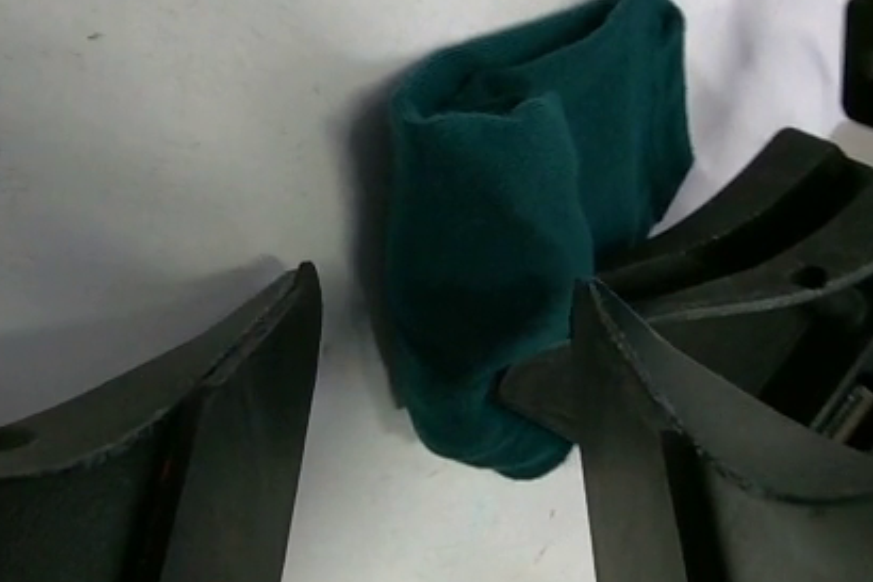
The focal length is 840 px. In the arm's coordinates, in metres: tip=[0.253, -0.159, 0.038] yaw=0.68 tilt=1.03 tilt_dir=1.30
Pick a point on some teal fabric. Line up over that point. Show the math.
Teal fabric: at (539, 135)
Going straight down, the gripper lands at: (331, 251)
Error right in the image ≈ 0.027 m
Error up in the image ≈ 0.023 m
Image right, in the arm's axes = (cos(yaw), sin(yaw)) = (cos(0.68), sin(0.68)) = (0.778, 0.629)
Image up, in the arm's axes = (-sin(yaw), cos(yaw)) = (-0.629, 0.778)
Move = error right × image right + error up × image up = 0.027 × (0.778, 0.629) + 0.023 × (-0.629, 0.778) = (0.007, 0.035) m
Goal = tip + move = (0.253, -0.159) + (0.007, 0.035) = (0.260, -0.124) m
Length of the move = √(0.007² + 0.035²) = 0.036 m
Lined up already (within 0.02 m)? 0.036 ≥ 0.02, so no
